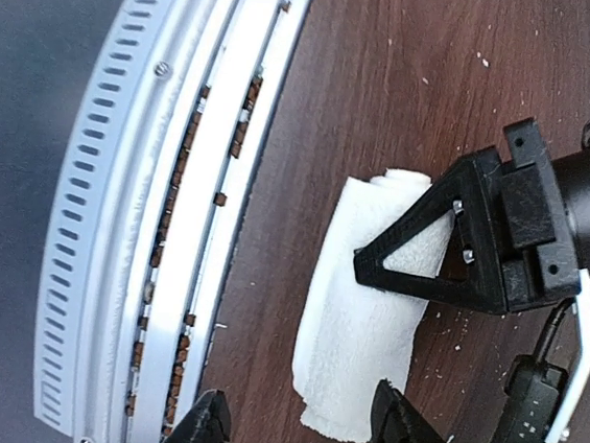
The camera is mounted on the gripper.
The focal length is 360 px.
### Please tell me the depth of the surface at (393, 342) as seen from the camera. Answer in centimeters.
16.8 cm.

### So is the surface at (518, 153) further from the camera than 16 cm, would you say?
No.

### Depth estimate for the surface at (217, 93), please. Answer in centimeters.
20.2 cm.

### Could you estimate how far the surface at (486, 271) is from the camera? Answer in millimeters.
115 mm.

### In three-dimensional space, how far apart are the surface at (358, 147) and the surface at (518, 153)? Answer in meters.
0.109 m.

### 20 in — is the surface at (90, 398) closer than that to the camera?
Yes.

